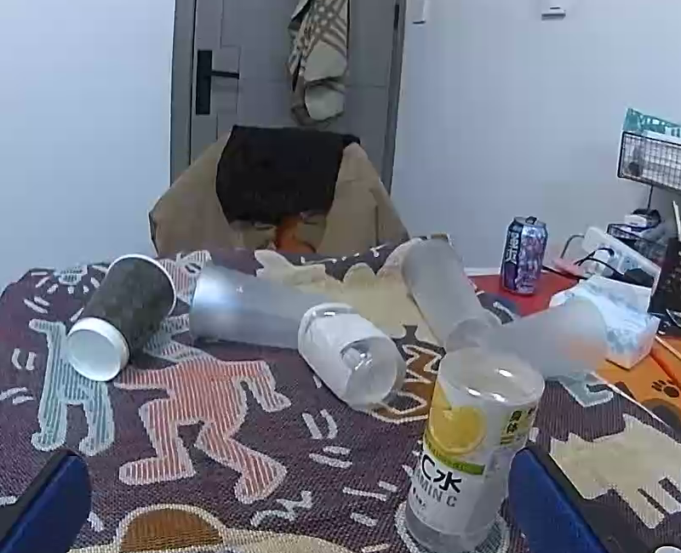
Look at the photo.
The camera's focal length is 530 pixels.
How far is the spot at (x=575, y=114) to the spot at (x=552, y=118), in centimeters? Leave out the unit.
8.9
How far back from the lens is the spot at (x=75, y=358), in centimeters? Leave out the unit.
44.8
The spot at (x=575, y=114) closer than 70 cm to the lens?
No.
